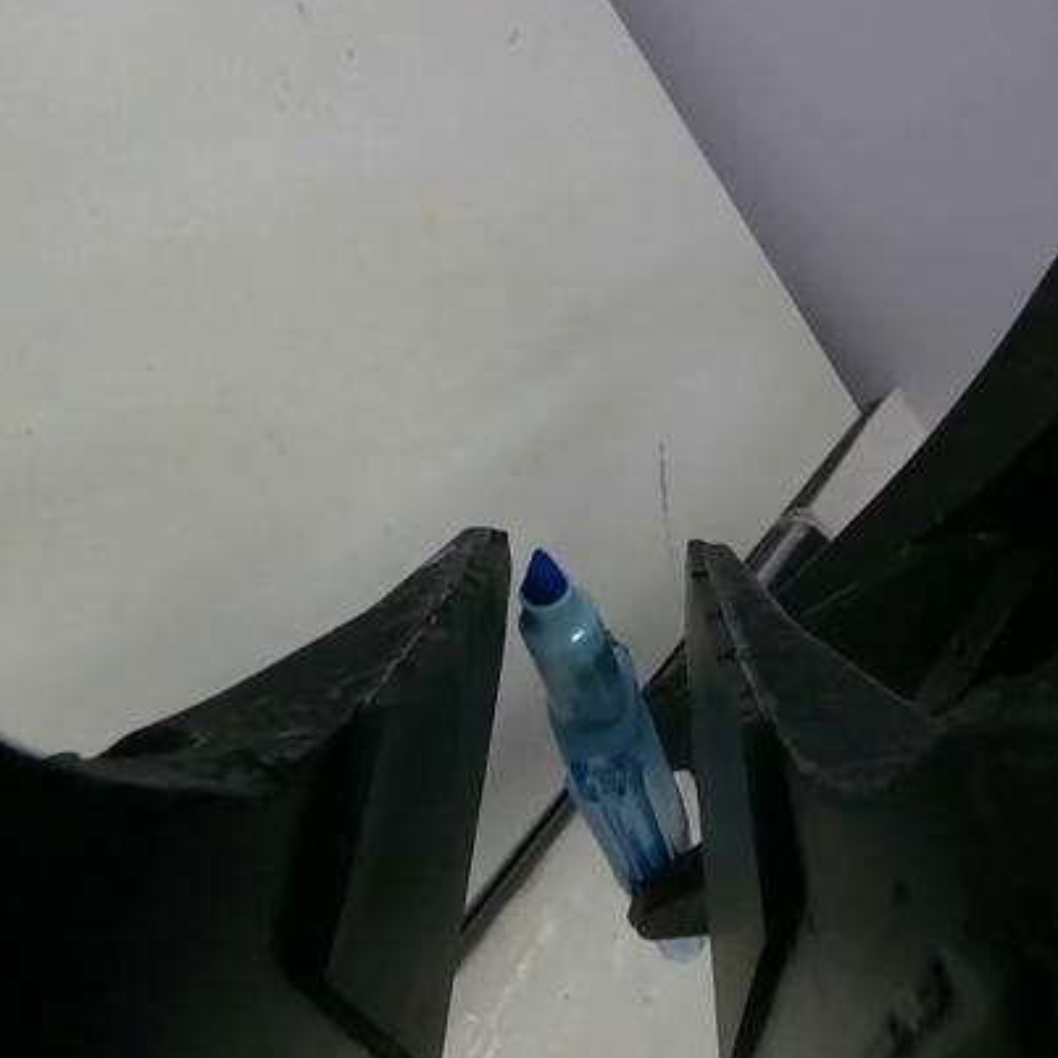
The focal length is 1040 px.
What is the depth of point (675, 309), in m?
0.639
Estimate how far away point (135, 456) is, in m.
0.371
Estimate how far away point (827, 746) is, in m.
0.075
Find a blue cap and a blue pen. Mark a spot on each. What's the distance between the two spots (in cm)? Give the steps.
Blue cap: pixel (546, 580), depth: about 13.0 cm
Blue pen: pixel (622, 788), depth: about 14.5 cm
Offset in the image plane: about 3.3 cm
Depth offset = 14.5 - 13.0 = 1.5 cm
Distance = sqrt(offset in the image plane^2 + depth offset^2) = sqrt(3.3^2 + 1.5^2) = 3.6 cm
